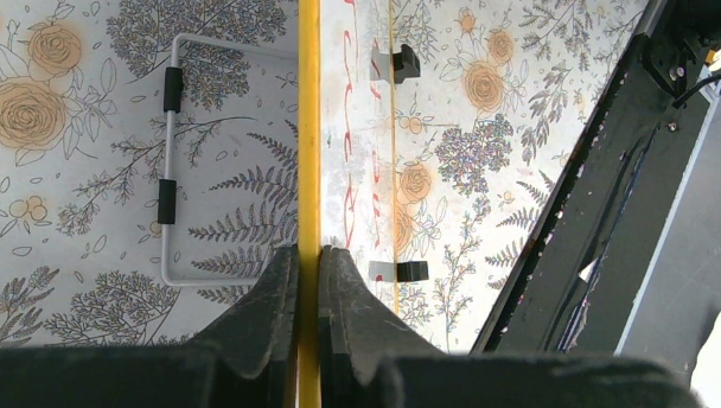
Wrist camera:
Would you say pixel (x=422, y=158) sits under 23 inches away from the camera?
yes
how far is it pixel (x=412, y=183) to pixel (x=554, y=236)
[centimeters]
14.9
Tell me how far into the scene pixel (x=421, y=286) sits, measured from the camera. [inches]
14.9
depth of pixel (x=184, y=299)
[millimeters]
298
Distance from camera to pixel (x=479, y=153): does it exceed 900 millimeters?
no
